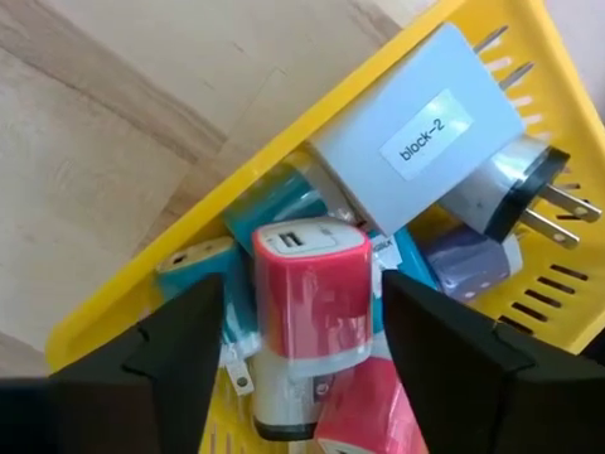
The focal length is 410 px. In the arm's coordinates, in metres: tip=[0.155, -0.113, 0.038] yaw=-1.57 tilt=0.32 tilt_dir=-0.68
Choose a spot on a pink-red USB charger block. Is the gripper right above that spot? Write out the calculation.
Pink-red USB charger block: pixel (305, 290)
Going straight down, the gripper lands at: (311, 292)
Gap right in the picture ≈ -0.007 m
Gap up in the picture ≈ 0.006 m
Picture right, in the arm's axes = (cos(yaw), sin(yaw)) = (cos(-1.57), sin(-1.57)) = (0.001, -1.000)
Picture up, in the arm's axes = (-sin(yaw), cos(yaw)) = (1.000, 0.001)
Move = gap right × picture right + gap up × picture up = -0.007 × (0.001, -1.000) + 0.006 × (1.000, 0.001) = (0.006, 0.007) m
Goal = tip + move = (0.155, -0.113) + (0.006, 0.007) = (0.161, -0.106) m
Distance to move = √(0.006² + 0.007²) = 0.009 m
Lined up (within 0.02 m)? 0.009 < 0.02, so yes
